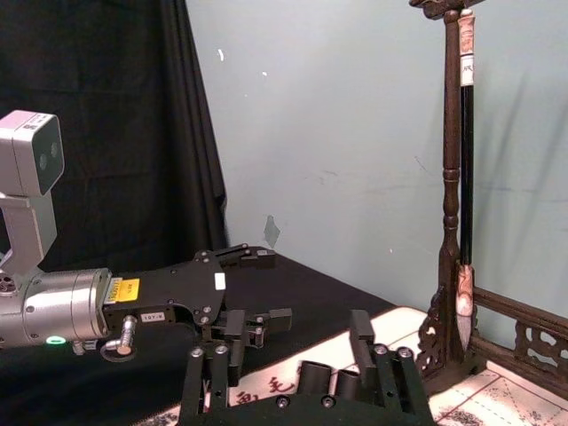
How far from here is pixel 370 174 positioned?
493mm

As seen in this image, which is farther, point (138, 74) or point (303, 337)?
point (138, 74)

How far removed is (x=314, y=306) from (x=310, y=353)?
0.110m

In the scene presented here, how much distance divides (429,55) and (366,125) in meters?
0.119

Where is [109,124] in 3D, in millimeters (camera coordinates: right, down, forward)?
(-375, -193, 756)

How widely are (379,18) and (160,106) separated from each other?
1.848ft

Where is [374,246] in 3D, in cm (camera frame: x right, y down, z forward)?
(13.5, 4.9, 51.2)

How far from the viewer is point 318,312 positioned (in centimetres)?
48.1

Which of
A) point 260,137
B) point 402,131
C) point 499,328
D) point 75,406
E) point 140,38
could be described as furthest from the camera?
point 140,38

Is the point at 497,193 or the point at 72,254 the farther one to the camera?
the point at 72,254

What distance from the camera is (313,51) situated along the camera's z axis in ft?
1.765

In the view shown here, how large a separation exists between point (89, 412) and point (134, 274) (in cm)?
16.2

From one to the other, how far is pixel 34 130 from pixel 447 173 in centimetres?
28.7

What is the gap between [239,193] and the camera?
0.853 meters

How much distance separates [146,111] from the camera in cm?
80.2

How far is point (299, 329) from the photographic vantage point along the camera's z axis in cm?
44.6

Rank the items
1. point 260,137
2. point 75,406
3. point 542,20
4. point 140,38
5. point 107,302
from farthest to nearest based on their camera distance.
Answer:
1. point 140,38
2. point 260,137
3. point 75,406
4. point 542,20
5. point 107,302

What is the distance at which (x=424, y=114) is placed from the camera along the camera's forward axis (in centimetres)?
40.5

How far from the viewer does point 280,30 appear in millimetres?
593

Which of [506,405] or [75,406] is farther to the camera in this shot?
[75,406]

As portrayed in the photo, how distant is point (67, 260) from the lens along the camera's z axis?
733mm

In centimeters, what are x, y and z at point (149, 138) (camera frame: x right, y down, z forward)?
(-30.8, -17.3, 81.1)

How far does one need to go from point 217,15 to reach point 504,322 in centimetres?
77.5
